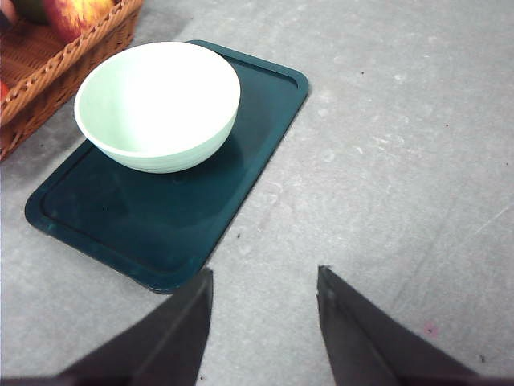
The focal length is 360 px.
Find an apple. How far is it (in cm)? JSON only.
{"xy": [76, 12], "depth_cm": 36.0}
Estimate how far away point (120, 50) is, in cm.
41.7
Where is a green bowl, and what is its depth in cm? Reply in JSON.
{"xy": [158, 105], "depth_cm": 35.0}
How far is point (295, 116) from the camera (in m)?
0.373
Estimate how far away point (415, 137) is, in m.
0.358
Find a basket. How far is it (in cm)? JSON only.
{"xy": [73, 60], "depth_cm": 33.5}
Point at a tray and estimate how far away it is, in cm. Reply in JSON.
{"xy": [121, 226], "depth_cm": 30.1}
